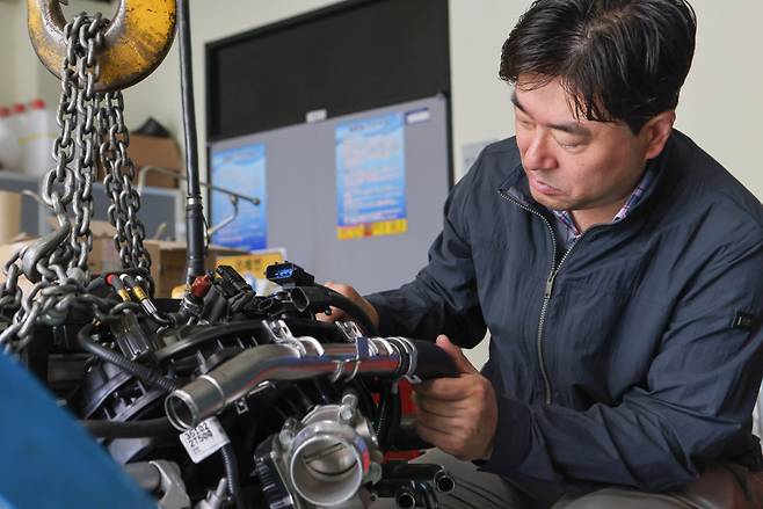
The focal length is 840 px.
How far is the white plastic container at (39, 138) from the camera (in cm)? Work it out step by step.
Endpoints: (38, 99), (40, 177)
Real size ≈ 33.8 cm
Size in pixels = √((40 - 38)² + (177 - 99)²) = 78 px
Depth = focal length × real size / size in pixels = 840 × 33.8 / 78 = 364.0 cm
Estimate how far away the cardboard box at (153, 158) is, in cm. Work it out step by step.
Endpoints: (155, 136), (155, 187)
Real size ≈ 25.7 cm
Size in pixels = 187 - 136 = 51 px
Depth = focal length × real size / size in pixels = 840 × 25.7 / 51 = 423.3 cm
